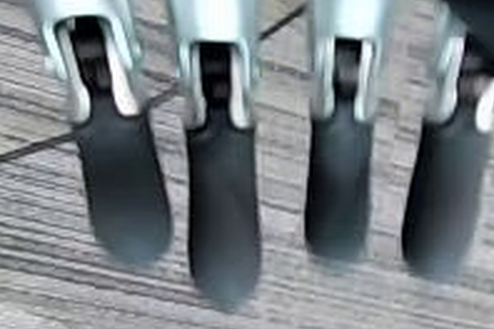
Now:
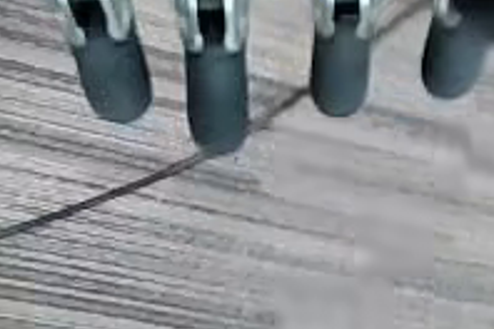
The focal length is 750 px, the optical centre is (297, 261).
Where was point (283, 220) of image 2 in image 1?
hidden
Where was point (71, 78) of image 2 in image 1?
out of view
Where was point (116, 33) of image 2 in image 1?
moved
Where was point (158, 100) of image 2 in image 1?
hidden
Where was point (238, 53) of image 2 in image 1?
moved
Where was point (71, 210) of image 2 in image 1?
out of view
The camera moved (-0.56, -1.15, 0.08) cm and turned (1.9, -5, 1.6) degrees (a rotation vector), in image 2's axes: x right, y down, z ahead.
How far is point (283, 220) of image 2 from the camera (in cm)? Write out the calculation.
In image 1: hidden, so can't triangulate
Depth ≈ 65.3 cm
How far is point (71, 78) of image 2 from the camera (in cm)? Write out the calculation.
In image 1: out of view, so can't triangulate
Depth ≈ 60.2 cm
